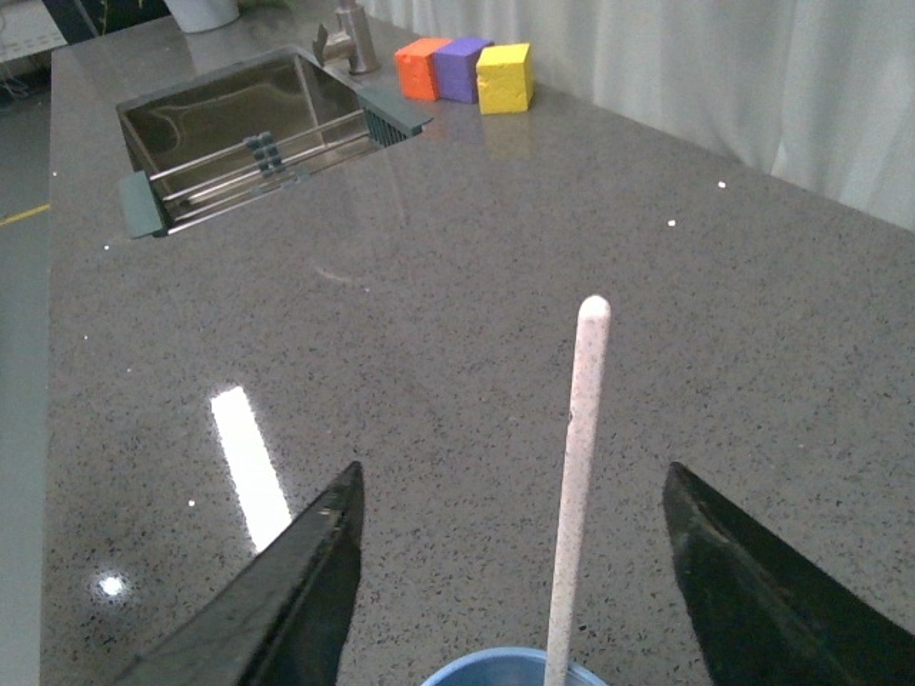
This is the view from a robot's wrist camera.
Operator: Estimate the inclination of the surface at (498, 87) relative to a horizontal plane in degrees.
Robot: 88
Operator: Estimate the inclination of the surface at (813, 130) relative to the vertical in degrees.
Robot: 1
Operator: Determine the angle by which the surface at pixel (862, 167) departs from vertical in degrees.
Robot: 2
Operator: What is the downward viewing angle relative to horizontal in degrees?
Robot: 42
